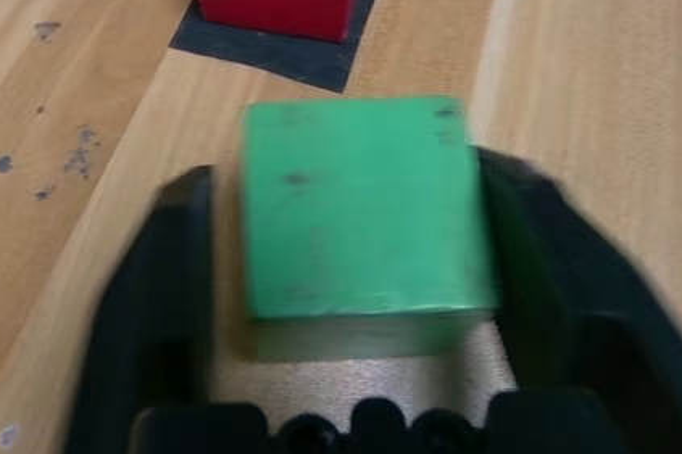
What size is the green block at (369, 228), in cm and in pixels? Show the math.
Real size ~ 5.1 cm
Opposite edges: (364, 100), (374, 356)
Size in pixels = sqrt((374 - 364)**2 + (356 - 100)**2) = 256 px
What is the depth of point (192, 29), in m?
0.179
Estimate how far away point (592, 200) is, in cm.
15.3
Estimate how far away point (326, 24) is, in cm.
17.2
